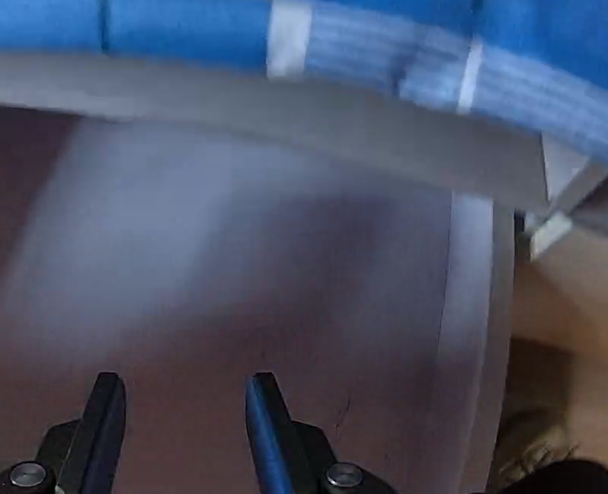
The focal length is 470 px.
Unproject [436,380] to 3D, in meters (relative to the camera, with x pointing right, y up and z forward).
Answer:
(0.097, -0.091, 0.311)

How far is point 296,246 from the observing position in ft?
1.112

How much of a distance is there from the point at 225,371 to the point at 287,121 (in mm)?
164

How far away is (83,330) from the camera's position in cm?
28.6

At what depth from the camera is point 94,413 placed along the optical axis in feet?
0.288

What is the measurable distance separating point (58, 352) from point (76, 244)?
0.265 feet

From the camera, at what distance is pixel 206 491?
0.262 metres

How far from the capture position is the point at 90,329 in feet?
0.941

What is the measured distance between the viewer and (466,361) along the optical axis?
27.1cm

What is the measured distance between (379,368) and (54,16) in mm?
289

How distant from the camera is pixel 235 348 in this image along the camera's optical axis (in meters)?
0.304

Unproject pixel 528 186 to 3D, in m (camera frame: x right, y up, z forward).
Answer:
(0.147, 0.038, 0.274)

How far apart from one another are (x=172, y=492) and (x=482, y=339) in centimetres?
21.1

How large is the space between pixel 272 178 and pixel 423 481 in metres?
0.243

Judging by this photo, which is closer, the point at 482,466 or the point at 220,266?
the point at 482,466

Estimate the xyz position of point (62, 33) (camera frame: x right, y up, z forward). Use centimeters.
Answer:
(-5.8, 5.6, 9.8)

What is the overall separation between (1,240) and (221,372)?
7.64 inches

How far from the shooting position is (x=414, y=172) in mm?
268

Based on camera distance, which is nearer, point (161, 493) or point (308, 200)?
point (161, 493)

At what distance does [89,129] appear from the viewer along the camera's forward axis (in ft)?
1.136

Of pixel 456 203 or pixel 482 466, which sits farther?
pixel 456 203
